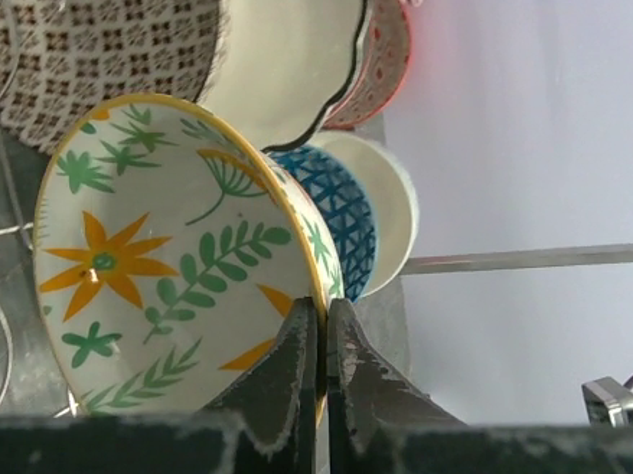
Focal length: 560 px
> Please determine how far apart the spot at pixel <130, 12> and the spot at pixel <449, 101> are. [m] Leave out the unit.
0.595
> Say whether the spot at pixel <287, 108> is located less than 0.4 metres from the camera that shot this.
yes
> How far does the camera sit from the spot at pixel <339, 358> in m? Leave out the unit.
0.099
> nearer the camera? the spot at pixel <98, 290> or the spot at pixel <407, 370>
spot at pixel <98, 290>
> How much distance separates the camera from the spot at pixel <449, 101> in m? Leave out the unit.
0.764
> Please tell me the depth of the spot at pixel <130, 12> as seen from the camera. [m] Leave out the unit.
0.238
